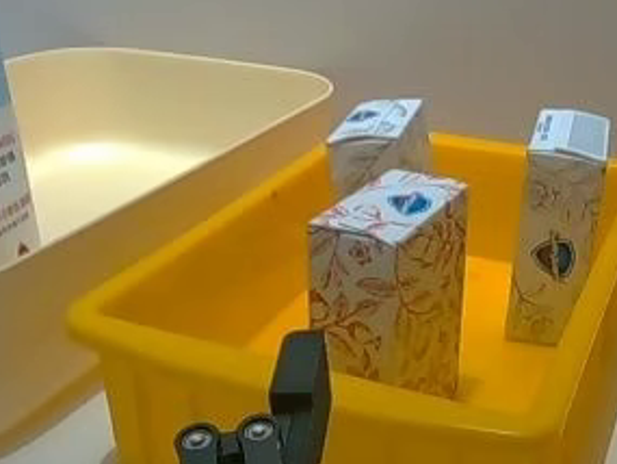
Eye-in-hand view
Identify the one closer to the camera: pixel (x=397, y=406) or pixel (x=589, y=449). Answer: pixel (x=397, y=406)
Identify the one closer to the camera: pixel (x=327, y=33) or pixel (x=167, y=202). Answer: pixel (x=167, y=202)
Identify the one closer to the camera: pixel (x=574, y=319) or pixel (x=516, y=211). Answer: pixel (x=574, y=319)
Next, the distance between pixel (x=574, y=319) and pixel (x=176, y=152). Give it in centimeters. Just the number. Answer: 41.2
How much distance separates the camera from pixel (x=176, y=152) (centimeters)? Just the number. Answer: 65.0
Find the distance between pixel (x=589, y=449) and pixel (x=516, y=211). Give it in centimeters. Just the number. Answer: 15.9
